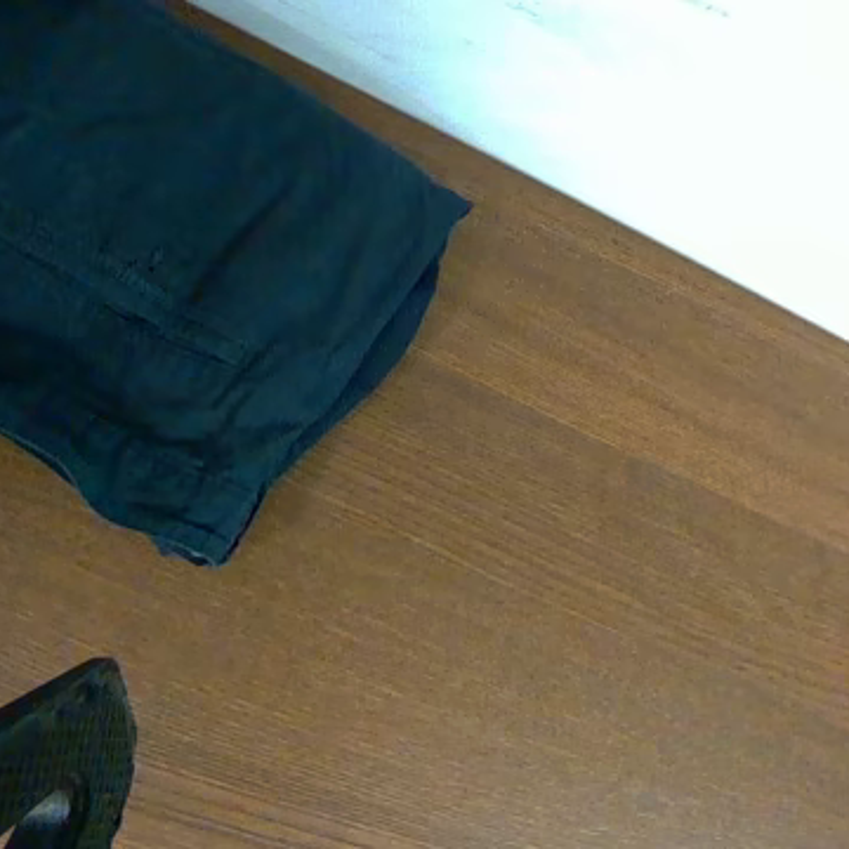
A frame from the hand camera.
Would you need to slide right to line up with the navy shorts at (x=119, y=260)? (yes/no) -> no
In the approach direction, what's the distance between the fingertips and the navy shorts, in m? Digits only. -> 0.295
